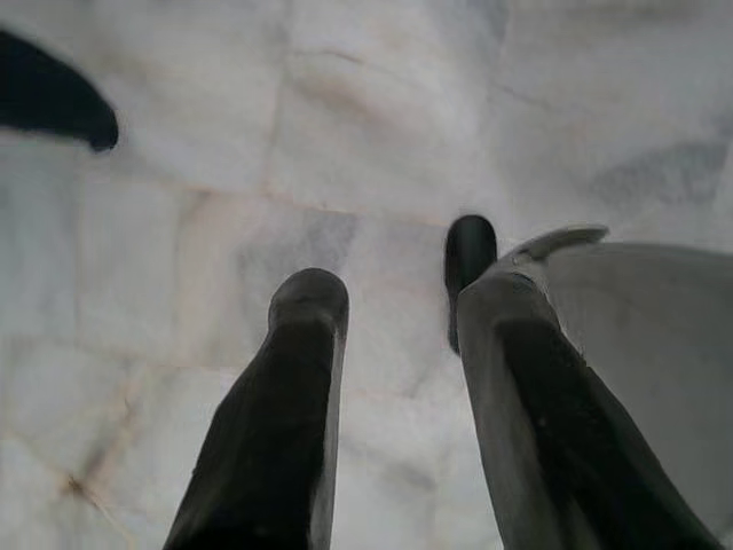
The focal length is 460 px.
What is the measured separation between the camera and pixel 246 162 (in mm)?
569

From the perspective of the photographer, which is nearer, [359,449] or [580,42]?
[580,42]

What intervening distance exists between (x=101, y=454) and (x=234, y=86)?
53.9cm

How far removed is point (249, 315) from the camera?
60.3 centimetres

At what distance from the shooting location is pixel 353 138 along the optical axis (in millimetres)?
560

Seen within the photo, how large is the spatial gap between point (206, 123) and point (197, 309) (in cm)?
23.8

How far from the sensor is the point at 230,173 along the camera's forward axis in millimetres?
572

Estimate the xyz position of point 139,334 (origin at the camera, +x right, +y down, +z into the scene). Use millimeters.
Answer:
(-313, 74, 618)

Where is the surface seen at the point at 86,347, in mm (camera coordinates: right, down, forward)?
(-390, 93, 625)

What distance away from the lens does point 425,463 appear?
61.9cm

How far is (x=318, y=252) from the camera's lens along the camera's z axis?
584mm

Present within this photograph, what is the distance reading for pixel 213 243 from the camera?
589 millimetres

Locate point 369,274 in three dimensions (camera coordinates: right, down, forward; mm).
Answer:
(-1, -6, 581)

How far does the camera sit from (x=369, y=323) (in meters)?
0.592

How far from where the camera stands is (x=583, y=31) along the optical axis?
0.530 m

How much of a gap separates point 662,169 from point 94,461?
0.851 m

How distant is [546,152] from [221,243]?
0.418 metres

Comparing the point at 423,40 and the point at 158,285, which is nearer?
the point at 423,40

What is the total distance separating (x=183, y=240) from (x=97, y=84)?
214 millimetres
